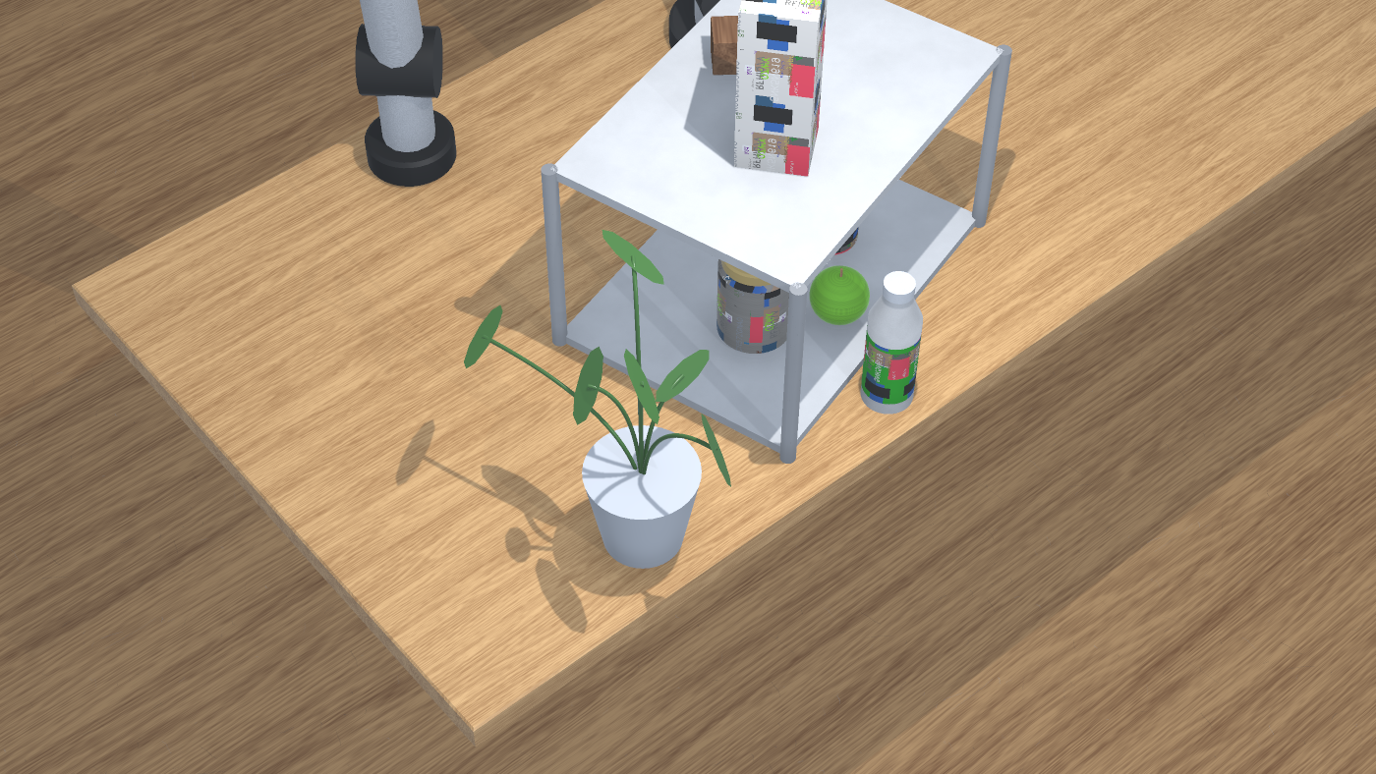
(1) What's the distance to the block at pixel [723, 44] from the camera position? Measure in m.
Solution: 2.04 m
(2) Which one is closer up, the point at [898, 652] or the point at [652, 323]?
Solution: The point at [652, 323]
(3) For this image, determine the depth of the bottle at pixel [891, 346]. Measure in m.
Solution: 2.03 m
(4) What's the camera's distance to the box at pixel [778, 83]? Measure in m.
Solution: 1.90 m
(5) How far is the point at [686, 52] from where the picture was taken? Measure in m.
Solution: 2.09 m
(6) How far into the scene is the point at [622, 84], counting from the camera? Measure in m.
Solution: 2.42 m
